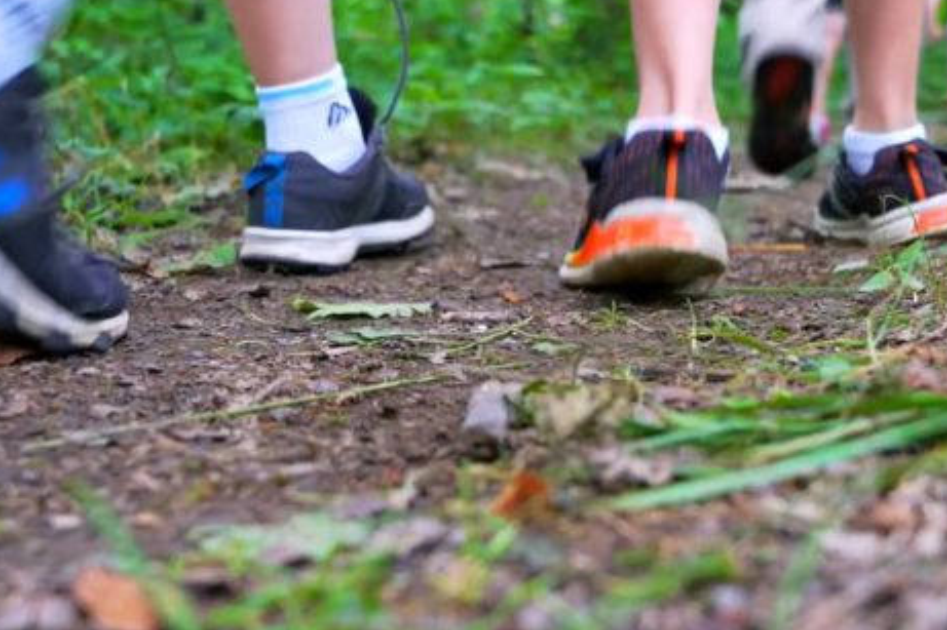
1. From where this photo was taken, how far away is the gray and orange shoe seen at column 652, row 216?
106.8 centimetres
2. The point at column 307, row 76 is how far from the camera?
129.3 centimetres
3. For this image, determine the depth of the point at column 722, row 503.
67.5 centimetres
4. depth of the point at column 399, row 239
140.8 centimetres
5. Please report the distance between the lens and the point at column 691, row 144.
110.9 centimetres
